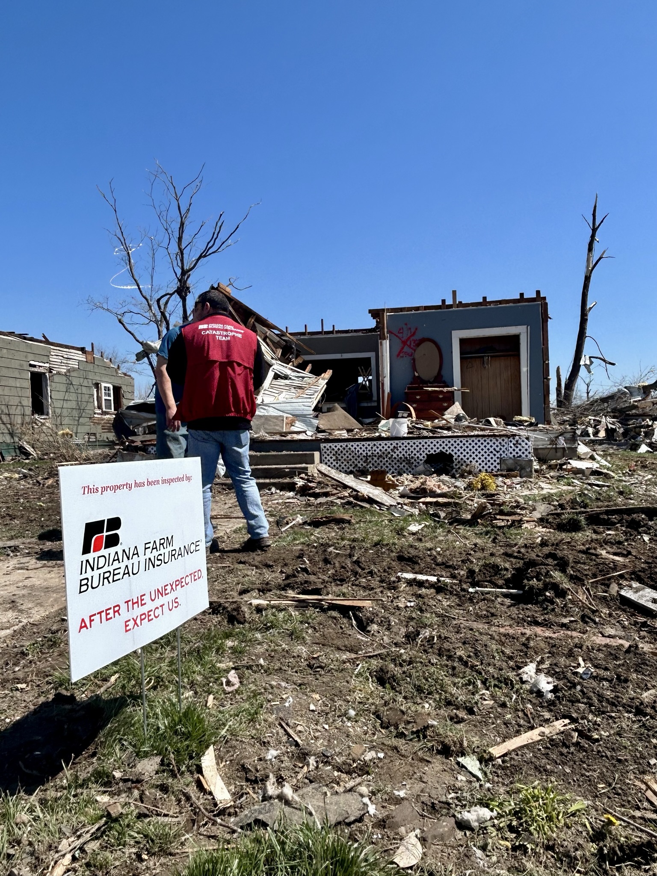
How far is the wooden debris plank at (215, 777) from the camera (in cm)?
213.5
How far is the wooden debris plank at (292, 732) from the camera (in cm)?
242.0
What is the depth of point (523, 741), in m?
2.414
